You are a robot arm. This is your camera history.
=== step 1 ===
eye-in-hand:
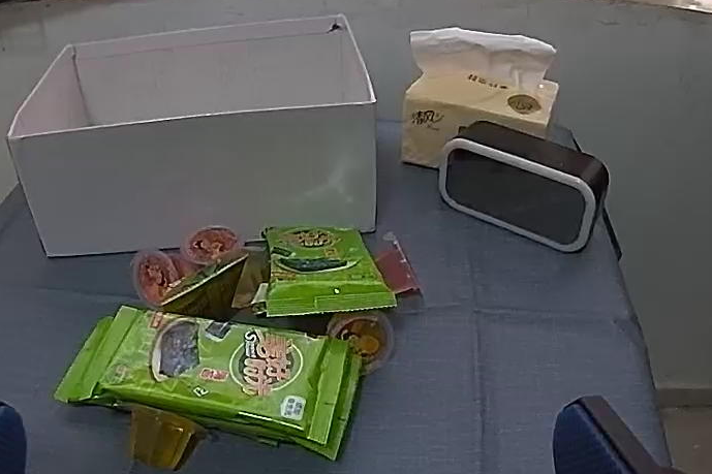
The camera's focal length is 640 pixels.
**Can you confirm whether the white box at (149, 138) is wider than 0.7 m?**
no

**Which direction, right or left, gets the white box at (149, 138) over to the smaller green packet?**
right

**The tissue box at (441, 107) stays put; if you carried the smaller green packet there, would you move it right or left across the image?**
right

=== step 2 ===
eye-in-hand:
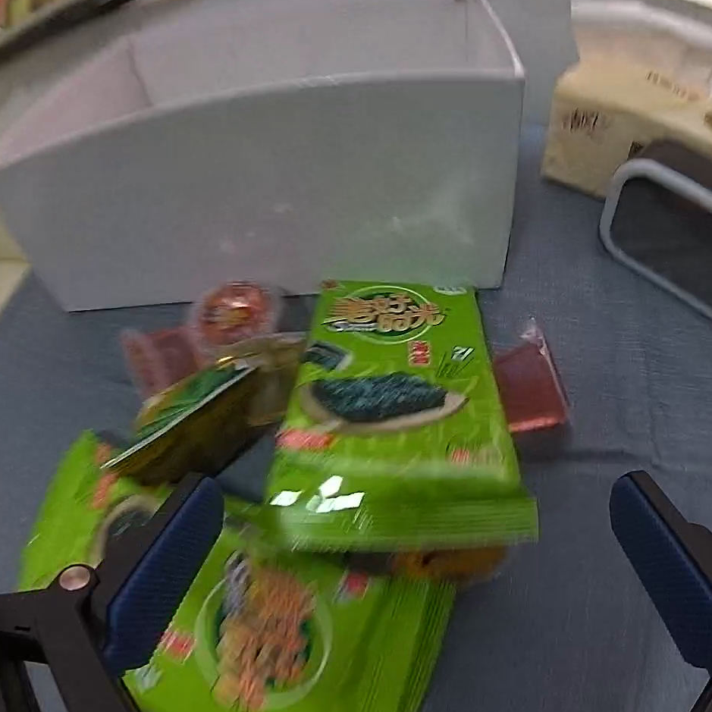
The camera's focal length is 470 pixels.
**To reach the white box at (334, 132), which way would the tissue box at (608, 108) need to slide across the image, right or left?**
left

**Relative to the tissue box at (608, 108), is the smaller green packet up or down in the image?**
down

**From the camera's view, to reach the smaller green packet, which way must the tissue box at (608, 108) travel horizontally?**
left

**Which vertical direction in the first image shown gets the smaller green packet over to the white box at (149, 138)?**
up

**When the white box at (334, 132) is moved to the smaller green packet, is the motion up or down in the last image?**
down

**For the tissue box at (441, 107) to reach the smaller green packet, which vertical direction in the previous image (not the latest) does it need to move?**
down

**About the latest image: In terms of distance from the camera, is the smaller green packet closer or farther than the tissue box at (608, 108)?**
closer

